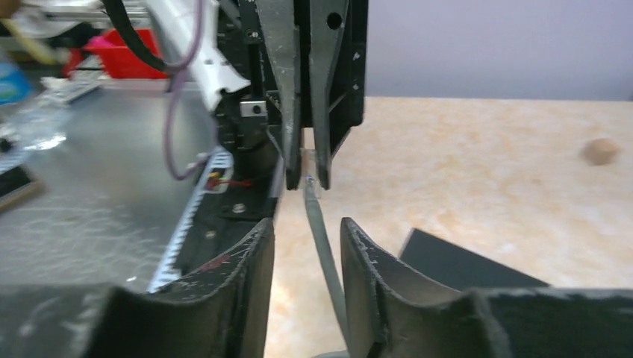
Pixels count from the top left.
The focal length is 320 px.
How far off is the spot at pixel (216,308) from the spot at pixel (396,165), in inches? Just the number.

19.6

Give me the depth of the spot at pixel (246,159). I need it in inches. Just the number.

18.4

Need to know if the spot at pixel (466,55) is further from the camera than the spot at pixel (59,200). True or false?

True.

